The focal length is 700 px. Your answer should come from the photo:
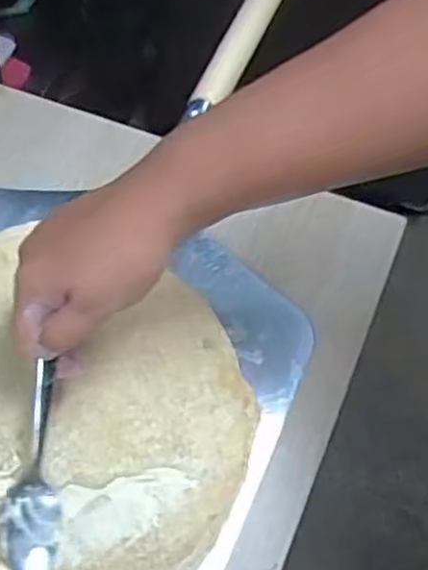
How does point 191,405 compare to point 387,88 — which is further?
point 191,405

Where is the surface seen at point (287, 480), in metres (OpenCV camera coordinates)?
(0.047, 0.129, 0.461)

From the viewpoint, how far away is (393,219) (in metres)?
0.577

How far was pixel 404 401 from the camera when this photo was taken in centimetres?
131.8

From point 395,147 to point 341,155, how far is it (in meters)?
0.025

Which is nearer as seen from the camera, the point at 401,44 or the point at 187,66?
the point at 401,44

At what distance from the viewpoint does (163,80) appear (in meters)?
1.567

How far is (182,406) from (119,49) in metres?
1.140

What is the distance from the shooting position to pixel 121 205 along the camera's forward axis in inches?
14.40

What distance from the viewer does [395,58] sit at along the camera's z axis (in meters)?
0.351

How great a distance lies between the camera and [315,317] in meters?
0.521

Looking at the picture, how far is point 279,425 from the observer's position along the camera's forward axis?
46.3 centimetres

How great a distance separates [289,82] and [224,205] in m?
0.063

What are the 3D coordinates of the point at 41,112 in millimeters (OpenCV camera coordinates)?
(-148, -144, 606)

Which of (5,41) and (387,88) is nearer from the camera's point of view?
(387,88)

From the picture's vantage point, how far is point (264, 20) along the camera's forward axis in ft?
2.170

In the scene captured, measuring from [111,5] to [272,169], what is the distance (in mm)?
1142

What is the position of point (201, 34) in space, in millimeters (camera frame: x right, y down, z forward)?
(-37, -504, 1550)

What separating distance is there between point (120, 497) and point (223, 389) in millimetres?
100

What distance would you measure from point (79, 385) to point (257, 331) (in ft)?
0.429

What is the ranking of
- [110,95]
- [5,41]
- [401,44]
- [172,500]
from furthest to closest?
1. [110,95]
2. [5,41]
3. [172,500]
4. [401,44]

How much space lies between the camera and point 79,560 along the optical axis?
1.301ft

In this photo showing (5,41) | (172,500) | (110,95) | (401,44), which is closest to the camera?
(401,44)
